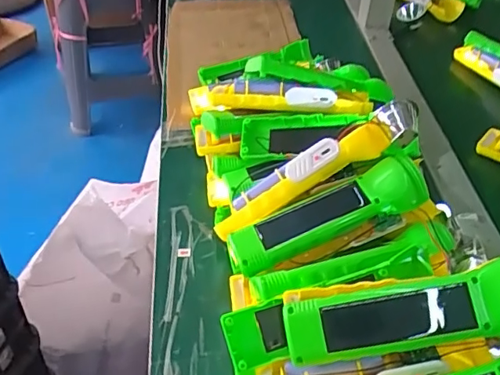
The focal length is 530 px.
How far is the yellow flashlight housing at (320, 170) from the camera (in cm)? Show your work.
Opposite edges: (214, 227), (418, 117)
True size: about 19.6 cm
Size in the image = sqrt((418 - 214)^2 + (227 - 117)^2) = 232 px
Distance from the camera = focal length * true size / size in the image = 530 * 19.6 / 232 = 44.8 cm
